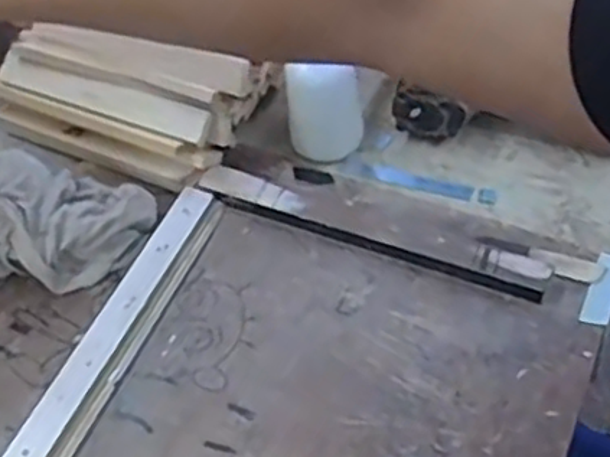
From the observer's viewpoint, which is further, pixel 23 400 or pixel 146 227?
pixel 146 227

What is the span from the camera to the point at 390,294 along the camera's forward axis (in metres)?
0.609

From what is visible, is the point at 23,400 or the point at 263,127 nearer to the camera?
the point at 23,400

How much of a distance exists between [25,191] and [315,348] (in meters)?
0.249

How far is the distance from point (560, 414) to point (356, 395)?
0.440ft

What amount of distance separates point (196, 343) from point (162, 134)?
17.6 cm

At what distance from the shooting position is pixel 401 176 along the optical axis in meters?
0.699

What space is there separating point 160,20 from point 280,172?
0.303 m

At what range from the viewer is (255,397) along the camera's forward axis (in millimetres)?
568

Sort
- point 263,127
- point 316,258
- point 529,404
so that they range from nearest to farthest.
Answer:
point 529,404, point 316,258, point 263,127

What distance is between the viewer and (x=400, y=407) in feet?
1.809

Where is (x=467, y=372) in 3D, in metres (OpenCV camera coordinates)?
(0.111, 0.098, 0.562)

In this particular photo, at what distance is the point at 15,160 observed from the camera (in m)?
0.671

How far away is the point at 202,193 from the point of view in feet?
2.205

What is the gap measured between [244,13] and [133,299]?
0.294 m

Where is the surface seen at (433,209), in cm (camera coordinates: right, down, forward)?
(10.3, -1.5, 65.9)

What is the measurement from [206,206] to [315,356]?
0.159m

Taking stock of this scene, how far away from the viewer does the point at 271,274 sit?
0.635 meters

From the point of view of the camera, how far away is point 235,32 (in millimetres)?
390

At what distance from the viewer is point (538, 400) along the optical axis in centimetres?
54.0

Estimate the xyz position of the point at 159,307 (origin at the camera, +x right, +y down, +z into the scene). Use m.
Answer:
(-0.105, 0.057, 0.620)

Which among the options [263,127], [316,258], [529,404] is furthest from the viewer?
[263,127]
